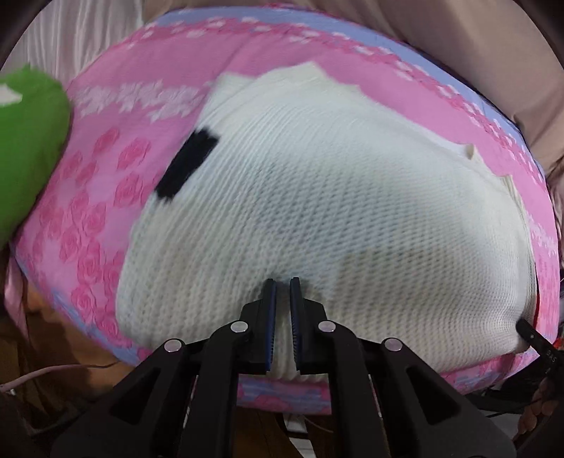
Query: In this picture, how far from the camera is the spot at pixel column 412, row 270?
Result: about 11.5 cm
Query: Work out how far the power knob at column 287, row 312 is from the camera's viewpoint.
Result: The camera can't see the power knob from here.
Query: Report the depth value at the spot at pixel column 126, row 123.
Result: about 16.9 cm
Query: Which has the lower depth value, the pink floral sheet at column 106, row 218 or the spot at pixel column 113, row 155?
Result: the pink floral sheet at column 106, row 218
